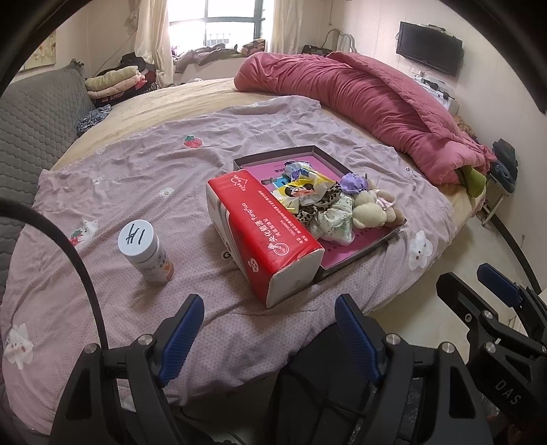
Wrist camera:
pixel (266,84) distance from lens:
93.9 centimeters
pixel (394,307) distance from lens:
76.8 centimeters
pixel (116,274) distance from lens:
27.0 centimeters
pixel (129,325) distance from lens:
22.2 centimeters
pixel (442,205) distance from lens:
43.4 centimeters
